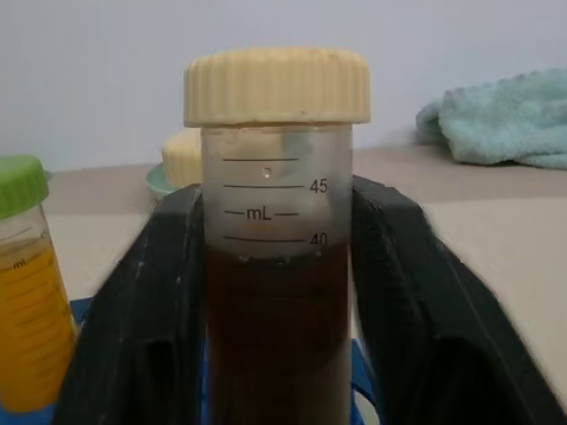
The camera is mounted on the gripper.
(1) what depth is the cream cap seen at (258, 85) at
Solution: approx. 77 mm
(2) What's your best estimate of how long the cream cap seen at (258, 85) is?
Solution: approx. 33 mm
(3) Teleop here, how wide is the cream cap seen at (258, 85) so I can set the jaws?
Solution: approx. 13 mm
